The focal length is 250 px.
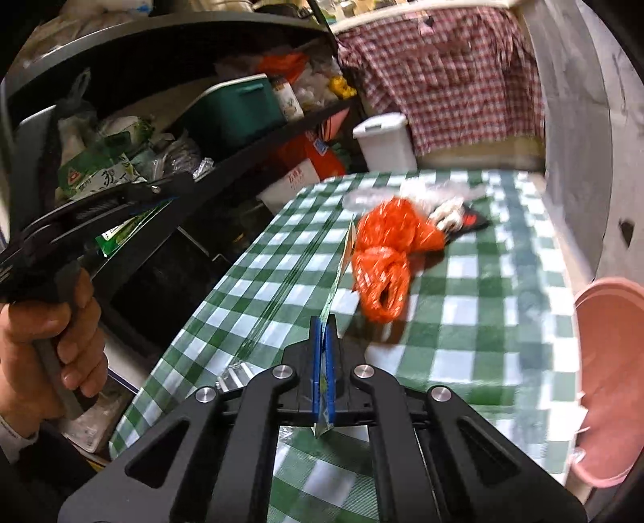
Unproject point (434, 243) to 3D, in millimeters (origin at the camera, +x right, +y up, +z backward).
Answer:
(117, 21, -236)

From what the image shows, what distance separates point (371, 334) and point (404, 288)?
0.173ft

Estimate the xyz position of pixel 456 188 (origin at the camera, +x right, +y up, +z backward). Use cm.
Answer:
(17.8, 10.0, -28.1)

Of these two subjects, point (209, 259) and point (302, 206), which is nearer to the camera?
point (302, 206)

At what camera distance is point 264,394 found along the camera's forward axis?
67mm

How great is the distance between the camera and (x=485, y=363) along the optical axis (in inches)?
5.96

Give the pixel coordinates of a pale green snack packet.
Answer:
(339, 272)

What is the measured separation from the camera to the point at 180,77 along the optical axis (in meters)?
0.559

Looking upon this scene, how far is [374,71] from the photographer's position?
31.20 inches

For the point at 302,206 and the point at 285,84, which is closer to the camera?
the point at 302,206

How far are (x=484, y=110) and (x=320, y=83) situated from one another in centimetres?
69.8

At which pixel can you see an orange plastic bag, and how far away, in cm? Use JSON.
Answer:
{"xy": [387, 257], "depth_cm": 22.4}

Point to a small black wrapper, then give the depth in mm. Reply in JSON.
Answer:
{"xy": [472, 217], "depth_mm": 274}

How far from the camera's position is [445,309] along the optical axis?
207 mm

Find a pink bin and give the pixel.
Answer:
(612,373)

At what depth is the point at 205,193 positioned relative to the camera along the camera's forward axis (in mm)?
377

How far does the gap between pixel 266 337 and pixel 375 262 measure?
0.475 feet

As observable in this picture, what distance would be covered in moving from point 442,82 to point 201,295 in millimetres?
1121

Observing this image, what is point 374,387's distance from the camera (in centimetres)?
7.1

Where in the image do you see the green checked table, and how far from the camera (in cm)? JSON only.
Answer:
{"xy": [462, 289], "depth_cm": 21.4}

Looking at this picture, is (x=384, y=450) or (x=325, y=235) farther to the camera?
(x=325, y=235)

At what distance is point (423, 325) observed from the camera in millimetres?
205
